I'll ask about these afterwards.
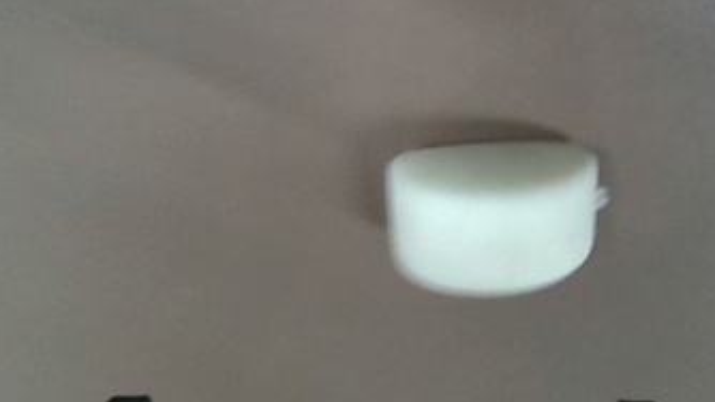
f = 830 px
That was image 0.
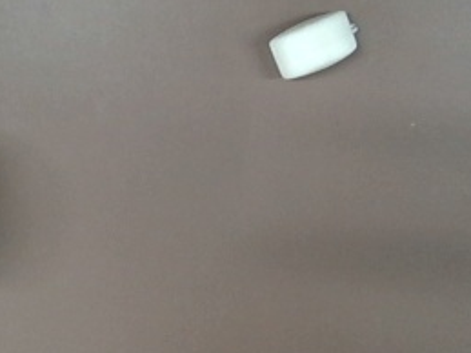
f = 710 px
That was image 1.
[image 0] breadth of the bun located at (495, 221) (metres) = 0.065
